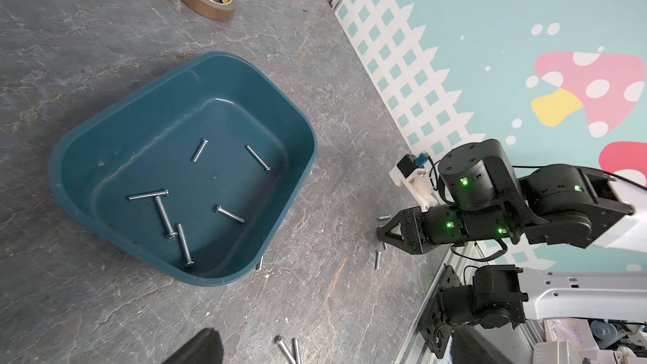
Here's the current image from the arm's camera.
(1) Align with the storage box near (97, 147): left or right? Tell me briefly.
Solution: Left for the storage box near (97, 147).
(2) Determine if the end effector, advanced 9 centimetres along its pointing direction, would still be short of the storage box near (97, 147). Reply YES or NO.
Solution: YES
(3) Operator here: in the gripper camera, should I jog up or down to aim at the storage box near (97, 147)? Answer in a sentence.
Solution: It's up.
